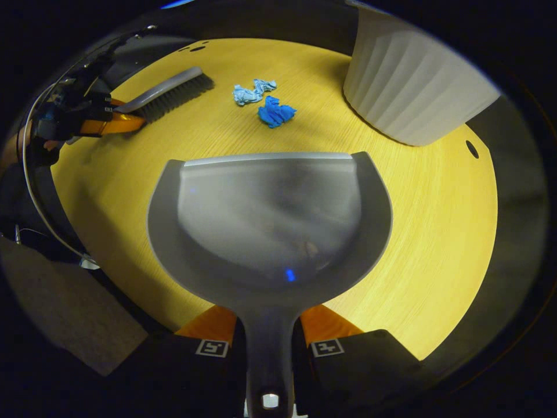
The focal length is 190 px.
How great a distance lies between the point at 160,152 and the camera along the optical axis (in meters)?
0.225

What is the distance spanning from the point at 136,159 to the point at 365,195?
324 millimetres

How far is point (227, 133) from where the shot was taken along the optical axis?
231mm

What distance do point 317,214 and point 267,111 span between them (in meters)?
0.171

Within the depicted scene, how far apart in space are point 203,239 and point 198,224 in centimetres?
1.7

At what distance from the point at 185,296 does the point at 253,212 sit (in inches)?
5.72

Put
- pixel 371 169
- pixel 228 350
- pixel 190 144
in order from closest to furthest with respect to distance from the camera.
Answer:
pixel 228 350 < pixel 371 169 < pixel 190 144

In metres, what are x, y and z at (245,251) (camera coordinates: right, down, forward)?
(-0.031, 0.044, 0.166)

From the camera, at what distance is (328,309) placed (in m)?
0.106

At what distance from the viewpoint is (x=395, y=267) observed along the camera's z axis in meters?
0.189

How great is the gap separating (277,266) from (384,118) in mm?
256

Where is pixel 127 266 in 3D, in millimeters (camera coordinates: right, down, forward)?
(-211, 92, 184)

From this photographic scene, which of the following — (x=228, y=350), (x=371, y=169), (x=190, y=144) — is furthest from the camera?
(x=190, y=144)

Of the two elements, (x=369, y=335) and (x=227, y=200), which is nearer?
(x=369, y=335)

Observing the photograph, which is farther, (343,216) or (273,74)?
(273,74)

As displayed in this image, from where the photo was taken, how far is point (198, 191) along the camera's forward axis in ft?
0.589

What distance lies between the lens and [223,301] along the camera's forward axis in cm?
11.3

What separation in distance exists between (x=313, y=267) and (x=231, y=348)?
11.1 cm

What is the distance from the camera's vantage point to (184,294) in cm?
18.0

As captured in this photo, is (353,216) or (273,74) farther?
(273,74)

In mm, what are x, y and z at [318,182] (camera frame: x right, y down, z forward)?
(41, -30, 184)

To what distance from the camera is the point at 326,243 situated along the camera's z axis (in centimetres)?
16.7

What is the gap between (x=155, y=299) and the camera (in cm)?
17.5
